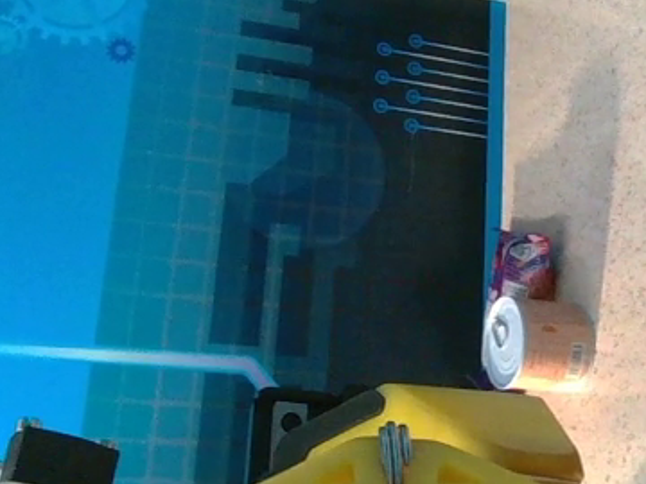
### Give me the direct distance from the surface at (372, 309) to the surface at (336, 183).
147 mm

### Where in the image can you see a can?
(528, 341)

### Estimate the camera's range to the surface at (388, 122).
826 mm

